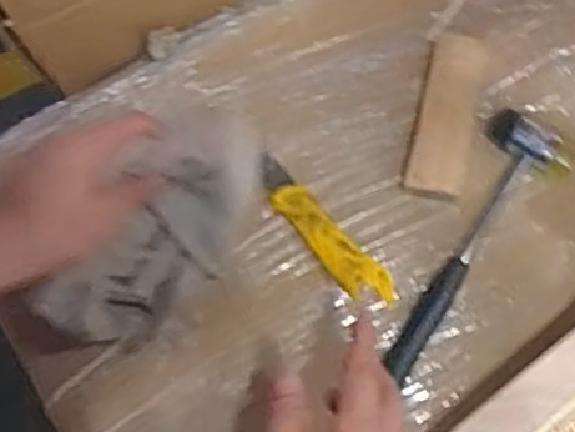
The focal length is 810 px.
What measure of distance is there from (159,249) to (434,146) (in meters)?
0.263

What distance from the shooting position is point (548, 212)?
2.277ft

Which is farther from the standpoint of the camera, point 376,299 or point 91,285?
point 376,299

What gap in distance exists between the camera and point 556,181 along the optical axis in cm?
69.9

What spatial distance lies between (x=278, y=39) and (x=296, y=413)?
0.422 m

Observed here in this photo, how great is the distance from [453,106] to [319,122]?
0.127 meters

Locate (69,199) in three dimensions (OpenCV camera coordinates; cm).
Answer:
(-13.5, -1.3, 55.3)

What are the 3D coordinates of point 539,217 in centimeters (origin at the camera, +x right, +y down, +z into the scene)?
(22.3, 0.3, 69.4)

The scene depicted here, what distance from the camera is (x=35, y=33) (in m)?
0.754

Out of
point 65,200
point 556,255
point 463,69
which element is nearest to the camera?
point 65,200

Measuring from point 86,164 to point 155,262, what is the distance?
9.5 cm

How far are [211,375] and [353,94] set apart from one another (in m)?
0.281

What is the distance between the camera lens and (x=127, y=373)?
0.712 meters

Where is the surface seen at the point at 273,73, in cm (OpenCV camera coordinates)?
(-1.2, -13.9, 78.9)

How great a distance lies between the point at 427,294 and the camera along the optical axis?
0.690m

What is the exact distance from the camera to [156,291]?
24.86 inches

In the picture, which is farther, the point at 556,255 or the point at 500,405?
the point at 556,255

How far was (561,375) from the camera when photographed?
0.597 meters

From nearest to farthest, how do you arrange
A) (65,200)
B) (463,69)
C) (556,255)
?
(65,200) → (556,255) → (463,69)

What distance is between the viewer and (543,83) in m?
0.741

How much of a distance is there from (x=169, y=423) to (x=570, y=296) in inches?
13.50

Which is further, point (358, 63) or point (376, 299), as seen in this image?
point (358, 63)

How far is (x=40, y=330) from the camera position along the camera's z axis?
2.429ft
